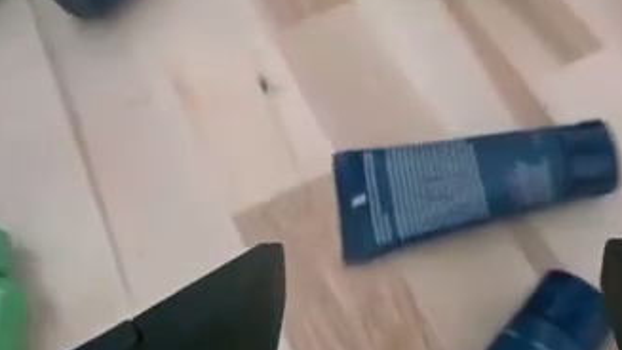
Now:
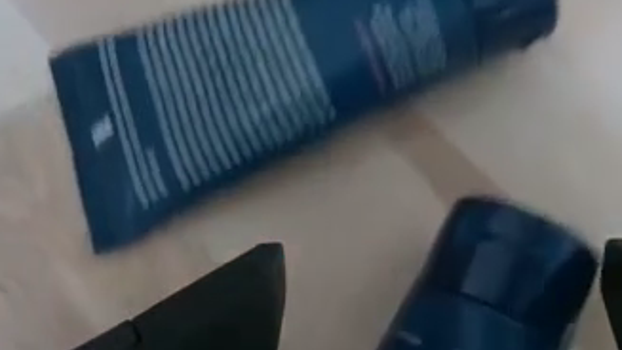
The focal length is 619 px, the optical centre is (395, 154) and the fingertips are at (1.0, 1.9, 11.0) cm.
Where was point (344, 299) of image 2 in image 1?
[473, 316]
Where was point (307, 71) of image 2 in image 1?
[477, 188]
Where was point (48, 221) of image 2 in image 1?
[321, 242]
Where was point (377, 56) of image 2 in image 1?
[515, 187]
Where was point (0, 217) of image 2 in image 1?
[297, 235]
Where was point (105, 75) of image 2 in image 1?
[365, 170]
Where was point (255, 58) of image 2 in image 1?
[450, 176]
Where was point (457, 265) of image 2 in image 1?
[543, 302]
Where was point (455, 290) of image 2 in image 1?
[541, 313]
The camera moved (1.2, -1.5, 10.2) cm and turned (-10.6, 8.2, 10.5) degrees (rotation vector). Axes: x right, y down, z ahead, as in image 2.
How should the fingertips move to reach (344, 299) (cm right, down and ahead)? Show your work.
Same point in image 1: (473, 316)
Lens distortion: small
Without the rotation = (473, 316) rotated by (10.6, -8.2, -10.5) degrees = (400, 189)
Shift in y = 189 - 299 = -110 px
Pixels from centre = 189 - 154 = 35 px
Depth = (focal length * move down - pixels from centre * move ahead) / shift = (619 * (-1.5) - 35 * 10.2) / (-110) = (-928.5 - 357) / (-110) = -1285.5 / (-110) = 11.7 cm
Right of the camera = (x - centre x) * depth / focal length = (344 - 395) * 11.7 / 619 = -1.0 cm
Down from the camera = (y - centre y) * depth / focal length = (299 - 154) * 11.7 / 619 = 2.7 cm
Offset = (right, down, depth) - fingertips = (-1.0, 2.7, 11.7) - (1.0, 1.9, 11.0) = (-2.0, 0.8, 0.7) cm
Between the fingers? yes
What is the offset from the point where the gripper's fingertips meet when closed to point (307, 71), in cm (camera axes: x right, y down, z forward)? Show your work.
Same point in image 1: (477, 188)
Lens distortion: small
Without the rotation = (477, 188) rotated by (10.6, -8.2, -10.5) degrees = (383, 66)
Shift in x = 383 - 307 = 76 px
Pixels from centre = 383 - 395 = -12 px
Depth = (focal length * move right - pixels from centre * move ahead) / shift = (619 * 1.2 - (-12) * 10.2) / 76 = (742.8 - (-122.4)) / 76 = 865.2 / 76 = 11.4 cm
Right of the camera = (x - centre x) * depth / focal length = (307 - 395) * 11.4 / 619 = -1.6 cm
Down from the camera = (y - centre y) * depth / focal length = (71 - 154) * 11.4 / 619 = -1.5 cm
Offset = (right, down, depth) - fingertips = (-1.6, -1.5, 11.4) - (1.0, 1.9, 11.0) = (-2.6, -3.4, 0.4) cm
Between the fingers? no
